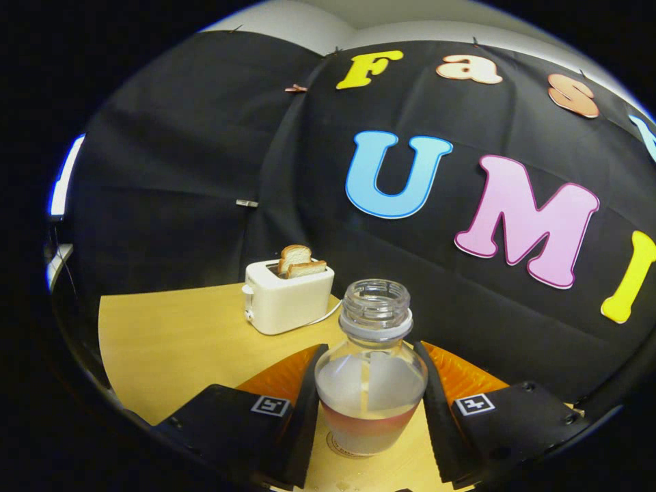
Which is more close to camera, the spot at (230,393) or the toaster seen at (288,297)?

The spot at (230,393)

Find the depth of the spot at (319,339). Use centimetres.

51.9 centimetres

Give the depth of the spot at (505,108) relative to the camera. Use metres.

0.356 metres

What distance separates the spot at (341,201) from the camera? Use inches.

29.3 inches

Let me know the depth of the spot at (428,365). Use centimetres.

9.7 centimetres

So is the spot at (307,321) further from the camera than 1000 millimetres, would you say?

No

